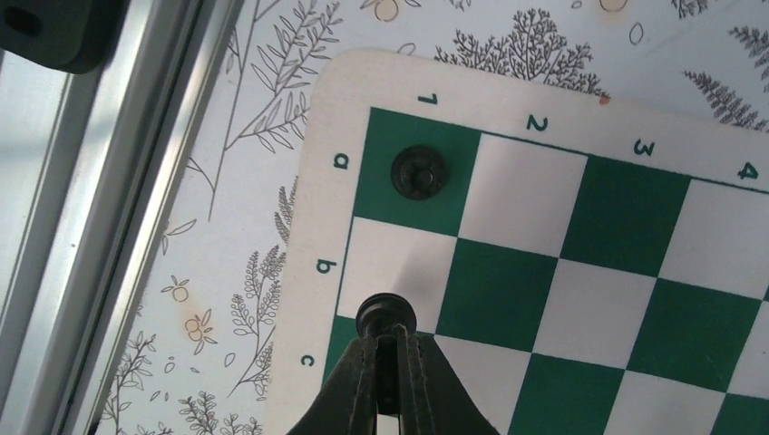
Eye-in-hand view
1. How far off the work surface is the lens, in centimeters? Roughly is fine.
approx. 13cm
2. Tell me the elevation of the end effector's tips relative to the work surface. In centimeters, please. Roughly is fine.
approx. 5cm
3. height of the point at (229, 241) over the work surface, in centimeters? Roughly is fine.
approx. 0cm
